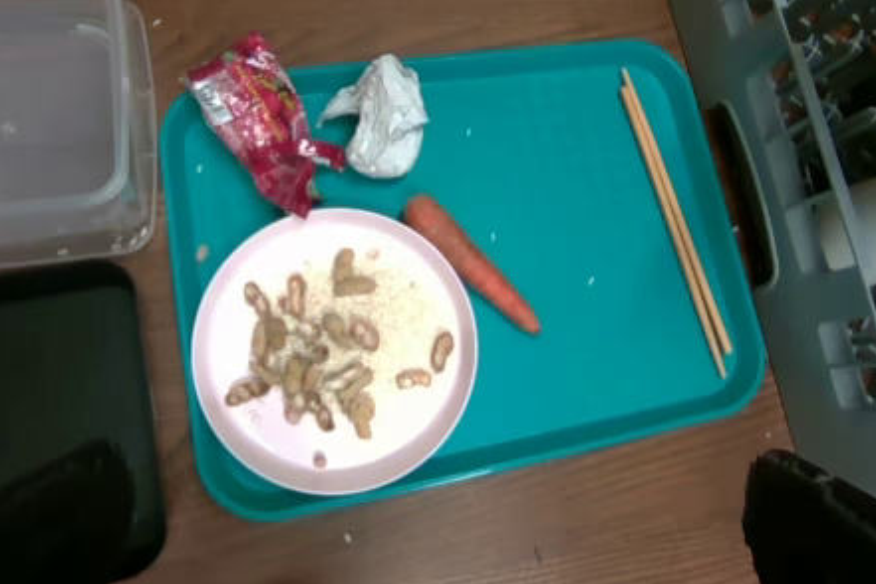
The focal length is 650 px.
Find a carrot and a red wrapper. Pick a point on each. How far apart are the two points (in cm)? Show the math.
Carrot: pixel (428, 217), depth ≈ 44.9 cm
Red wrapper: pixel (237, 84), depth ≈ 43.8 cm
Gap in the image plane ≈ 15.8 cm
Depth gap = 44.9 − 43.8 = 1.1 cm
Straight-line distance = √(gap in the image plane² + depth gap²) = √(15.8² + 1.1²) = 15.8 cm
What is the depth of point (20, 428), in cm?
39.9
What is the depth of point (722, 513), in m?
0.47
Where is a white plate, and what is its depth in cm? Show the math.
Location: (277, 445)
Edges: (334, 209), (334, 493)
Apparent size = 493 − 209 = 284 px
True size ≈ 18.8 cm
Distance = focal length × true size ÷ apparent size = 650 × 18.8 ÷ 284 = 43.0 cm
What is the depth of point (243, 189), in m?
0.46
